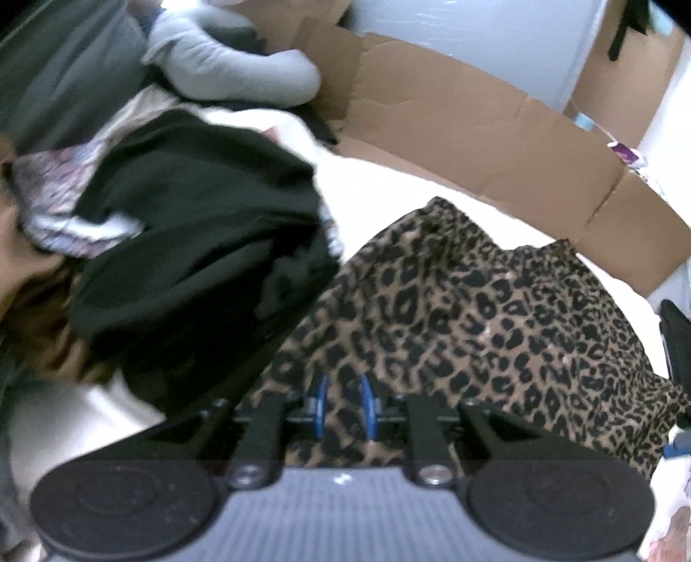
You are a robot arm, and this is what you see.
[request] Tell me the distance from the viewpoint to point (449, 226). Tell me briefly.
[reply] Estimated at 13.0 inches.
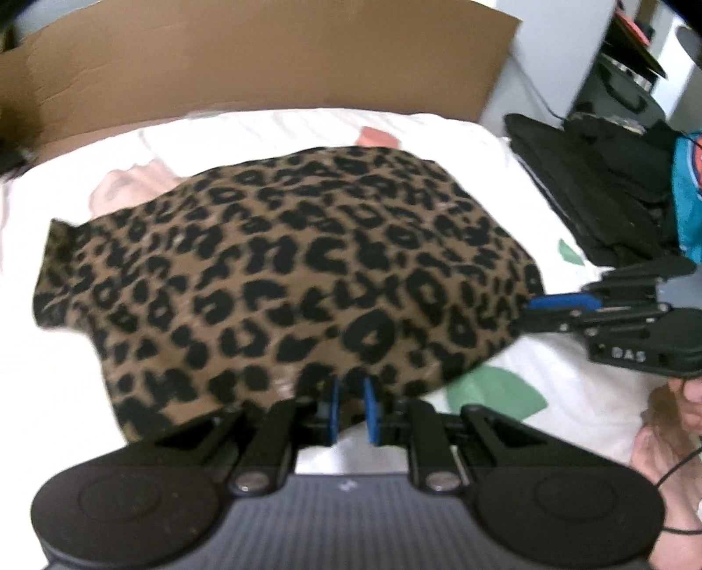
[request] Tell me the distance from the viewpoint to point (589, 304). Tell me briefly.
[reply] Estimated at 6.2 inches.
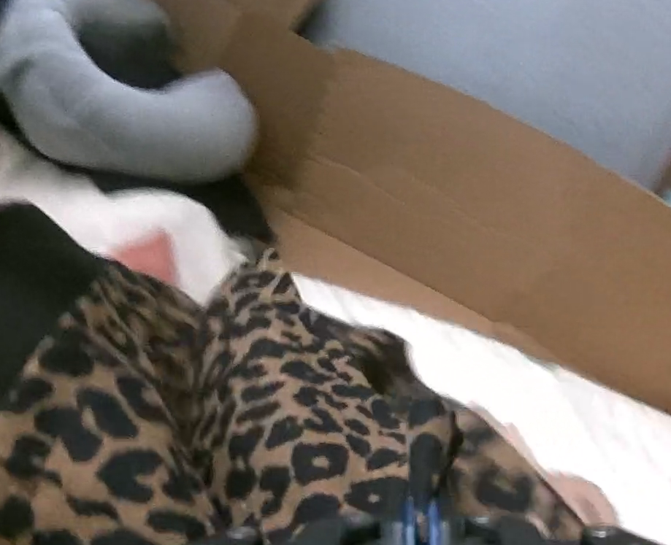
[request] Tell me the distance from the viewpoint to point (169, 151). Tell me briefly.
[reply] Estimated at 18.0 inches.
